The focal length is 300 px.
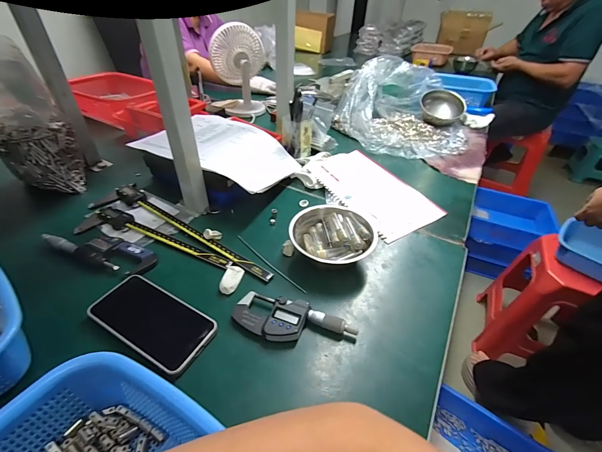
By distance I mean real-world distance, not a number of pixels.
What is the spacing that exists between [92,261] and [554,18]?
7.679ft

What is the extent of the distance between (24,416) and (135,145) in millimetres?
472

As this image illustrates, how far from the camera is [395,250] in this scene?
489 mm

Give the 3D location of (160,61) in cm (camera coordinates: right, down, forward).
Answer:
(-18.2, -21.3, 38.4)

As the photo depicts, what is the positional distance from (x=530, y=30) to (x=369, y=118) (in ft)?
5.82

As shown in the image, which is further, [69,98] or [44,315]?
[69,98]

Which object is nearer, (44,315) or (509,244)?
(44,315)

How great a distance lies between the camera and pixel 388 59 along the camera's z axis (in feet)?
2.97

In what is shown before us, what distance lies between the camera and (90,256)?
43.8cm

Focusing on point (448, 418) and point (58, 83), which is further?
point (448, 418)

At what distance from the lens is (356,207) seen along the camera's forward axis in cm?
56.4

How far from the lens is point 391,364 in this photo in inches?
13.35

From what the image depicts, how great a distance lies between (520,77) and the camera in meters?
1.69

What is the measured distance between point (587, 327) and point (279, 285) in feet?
2.31

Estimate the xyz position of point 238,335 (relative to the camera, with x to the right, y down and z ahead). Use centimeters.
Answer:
(-7.6, 13.2, 35.8)

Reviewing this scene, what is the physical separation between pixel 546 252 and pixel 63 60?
229.1 cm

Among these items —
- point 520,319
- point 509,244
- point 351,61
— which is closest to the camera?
point 520,319

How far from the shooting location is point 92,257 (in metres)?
0.44

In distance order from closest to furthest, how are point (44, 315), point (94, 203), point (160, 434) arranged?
point (160, 434)
point (44, 315)
point (94, 203)

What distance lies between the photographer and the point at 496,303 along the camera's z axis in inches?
47.98

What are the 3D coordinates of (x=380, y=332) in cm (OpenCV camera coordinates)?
(9.9, 13.3, 37.0)

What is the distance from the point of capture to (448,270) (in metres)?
0.45

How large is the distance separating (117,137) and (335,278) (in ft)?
2.44
